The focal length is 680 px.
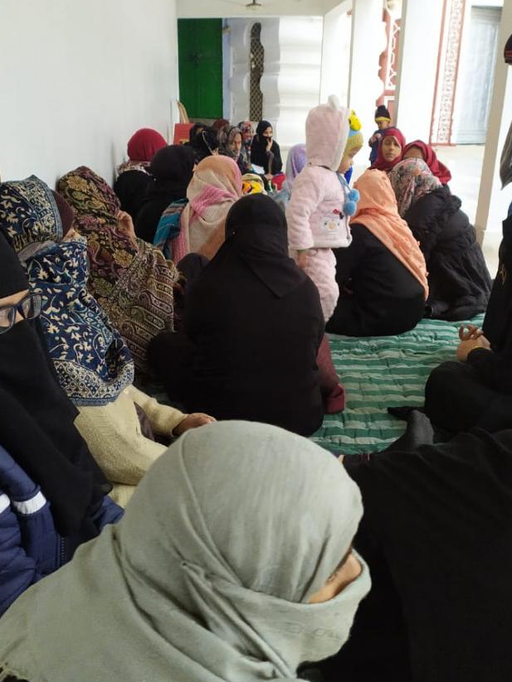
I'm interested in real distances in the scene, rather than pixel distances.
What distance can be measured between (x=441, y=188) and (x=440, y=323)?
33.8 inches

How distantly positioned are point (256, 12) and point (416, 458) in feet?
39.0

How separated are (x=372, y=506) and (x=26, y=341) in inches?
25.4

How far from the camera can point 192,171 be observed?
3.87 metres

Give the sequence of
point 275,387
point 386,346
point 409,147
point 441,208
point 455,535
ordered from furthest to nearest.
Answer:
1. point 409,147
2. point 441,208
3. point 386,346
4. point 275,387
5. point 455,535

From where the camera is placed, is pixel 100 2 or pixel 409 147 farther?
pixel 409 147

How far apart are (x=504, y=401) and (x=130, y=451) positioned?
1251 mm

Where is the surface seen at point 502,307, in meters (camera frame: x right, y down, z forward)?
(0.85, -0.12, 2.36)

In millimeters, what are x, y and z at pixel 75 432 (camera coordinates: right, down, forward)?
(-348, 177, 1321)

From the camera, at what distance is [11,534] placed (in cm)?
103

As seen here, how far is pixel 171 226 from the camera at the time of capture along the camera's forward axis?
346 centimetres

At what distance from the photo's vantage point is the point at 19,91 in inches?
90.6

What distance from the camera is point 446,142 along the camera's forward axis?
1241 centimetres

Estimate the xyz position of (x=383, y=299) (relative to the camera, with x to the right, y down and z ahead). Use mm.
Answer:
(595, -190, 3192)

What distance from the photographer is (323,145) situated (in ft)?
11.2

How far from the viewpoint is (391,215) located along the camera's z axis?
134 inches

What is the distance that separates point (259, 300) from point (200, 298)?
19 centimetres

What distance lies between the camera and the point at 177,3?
1209 cm

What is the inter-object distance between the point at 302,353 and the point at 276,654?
1484mm

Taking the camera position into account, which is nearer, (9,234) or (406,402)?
(9,234)

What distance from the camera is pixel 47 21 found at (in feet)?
8.74

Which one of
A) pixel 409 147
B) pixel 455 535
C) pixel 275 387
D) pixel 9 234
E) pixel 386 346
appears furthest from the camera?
pixel 409 147

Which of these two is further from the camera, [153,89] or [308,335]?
[153,89]
